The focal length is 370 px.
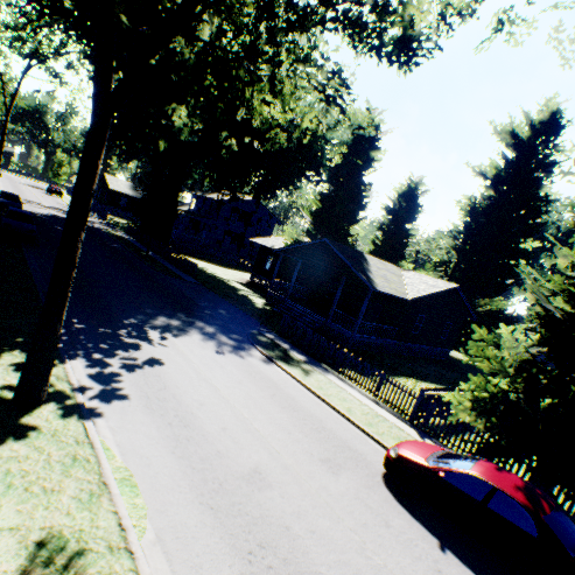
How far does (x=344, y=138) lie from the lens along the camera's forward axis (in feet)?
110

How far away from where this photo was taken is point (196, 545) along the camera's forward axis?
620cm

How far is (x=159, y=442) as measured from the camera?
852 cm

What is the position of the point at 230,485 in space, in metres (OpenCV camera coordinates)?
(-1.25, 4.32, 7.95)

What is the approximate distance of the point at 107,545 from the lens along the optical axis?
5.50 m

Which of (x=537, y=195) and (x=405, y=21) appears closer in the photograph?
(x=405, y=21)

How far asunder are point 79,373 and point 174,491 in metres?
5.00

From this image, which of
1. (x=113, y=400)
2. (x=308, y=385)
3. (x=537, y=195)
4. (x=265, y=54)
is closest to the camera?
(x=265, y=54)

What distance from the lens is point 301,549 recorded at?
692cm

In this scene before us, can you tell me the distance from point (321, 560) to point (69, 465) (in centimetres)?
502

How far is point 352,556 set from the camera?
23.7 feet

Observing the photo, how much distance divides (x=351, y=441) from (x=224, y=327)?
10.1m

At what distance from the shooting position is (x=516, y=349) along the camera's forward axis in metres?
11.9

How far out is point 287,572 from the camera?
6.33 m

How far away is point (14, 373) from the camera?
8.94 metres

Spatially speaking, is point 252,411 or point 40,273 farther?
point 40,273

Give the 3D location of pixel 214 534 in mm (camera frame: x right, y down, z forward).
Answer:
(-1328, 4453, 6540)

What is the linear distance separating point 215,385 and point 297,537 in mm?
6198

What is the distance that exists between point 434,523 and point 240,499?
5.13m

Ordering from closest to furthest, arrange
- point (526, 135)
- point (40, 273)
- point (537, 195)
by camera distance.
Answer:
point (40, 273)
point (526, 135)
point (537, 195)

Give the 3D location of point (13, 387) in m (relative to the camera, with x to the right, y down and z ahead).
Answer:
(-6.40, 2.35, 8.39)

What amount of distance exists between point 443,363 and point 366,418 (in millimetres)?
22023

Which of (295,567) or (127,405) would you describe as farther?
(127,405)
